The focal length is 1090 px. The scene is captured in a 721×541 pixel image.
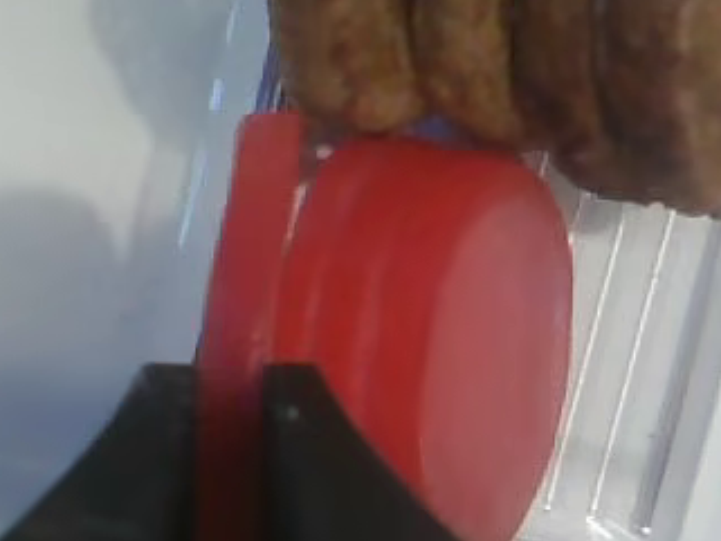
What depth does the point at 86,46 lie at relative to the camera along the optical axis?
0.747ft

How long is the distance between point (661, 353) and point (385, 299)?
0.106 m

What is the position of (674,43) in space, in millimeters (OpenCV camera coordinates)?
(52, -38, 189)

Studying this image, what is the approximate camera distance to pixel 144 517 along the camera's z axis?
3.31 inches

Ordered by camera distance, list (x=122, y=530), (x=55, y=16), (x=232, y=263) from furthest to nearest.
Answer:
(x=55, y=16), (x=232, y=263), (x=122, y=530)

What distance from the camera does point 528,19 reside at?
195mm

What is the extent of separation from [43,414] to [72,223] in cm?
4.3

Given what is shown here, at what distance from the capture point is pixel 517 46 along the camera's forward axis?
199 millimetres

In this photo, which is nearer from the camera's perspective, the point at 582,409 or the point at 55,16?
the point at 55,16

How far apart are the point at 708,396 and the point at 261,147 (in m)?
0.179

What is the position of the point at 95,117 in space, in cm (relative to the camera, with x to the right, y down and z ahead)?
(-5.7, -3.3, 23.0)

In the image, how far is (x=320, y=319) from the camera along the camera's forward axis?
18.5 cm

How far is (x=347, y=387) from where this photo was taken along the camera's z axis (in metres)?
0.185

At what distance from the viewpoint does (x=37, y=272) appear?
23.2cm

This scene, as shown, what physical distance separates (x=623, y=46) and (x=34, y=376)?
0.138 m

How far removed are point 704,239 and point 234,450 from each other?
0.183m

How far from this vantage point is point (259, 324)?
0.116 metres

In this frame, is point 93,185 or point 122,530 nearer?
point 122,530

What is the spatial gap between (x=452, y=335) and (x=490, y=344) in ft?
0.048

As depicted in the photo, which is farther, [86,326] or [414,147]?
[86,326]

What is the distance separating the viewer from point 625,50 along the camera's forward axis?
0.191 m

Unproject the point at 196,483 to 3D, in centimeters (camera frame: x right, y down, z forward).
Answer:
(-1.6, 2.1, 10.7)

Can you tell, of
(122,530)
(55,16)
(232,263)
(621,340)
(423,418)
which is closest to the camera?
(122,530)
